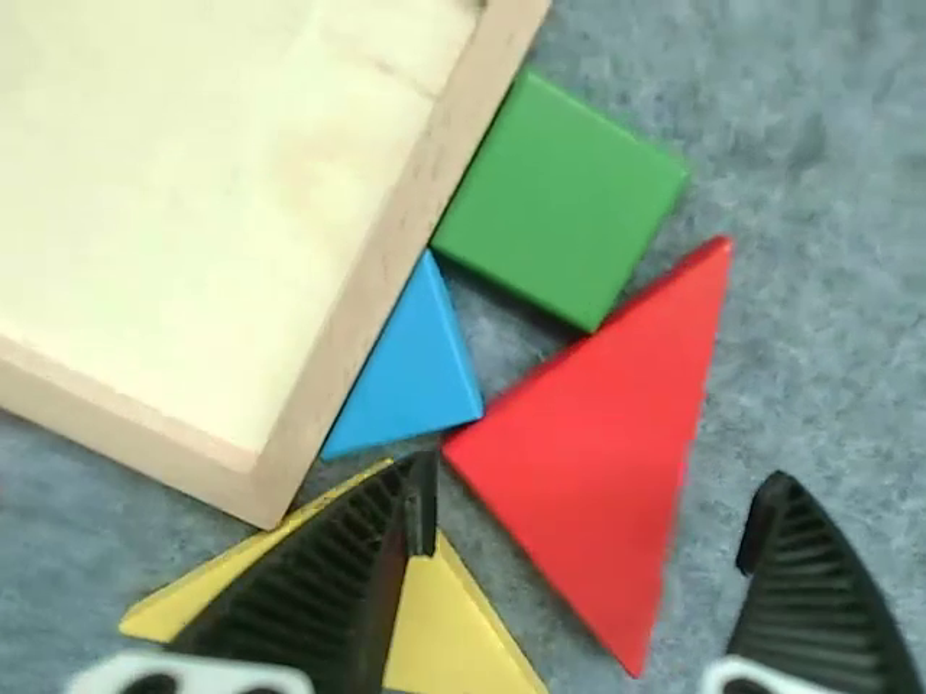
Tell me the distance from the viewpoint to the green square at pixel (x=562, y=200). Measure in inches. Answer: 4.6
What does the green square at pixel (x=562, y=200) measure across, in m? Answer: 0.035
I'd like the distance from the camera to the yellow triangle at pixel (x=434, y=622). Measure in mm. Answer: 136
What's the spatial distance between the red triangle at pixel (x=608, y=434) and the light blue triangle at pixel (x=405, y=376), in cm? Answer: 4.1
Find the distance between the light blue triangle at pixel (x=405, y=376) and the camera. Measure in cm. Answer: 12.6
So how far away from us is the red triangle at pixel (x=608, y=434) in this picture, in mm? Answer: 128
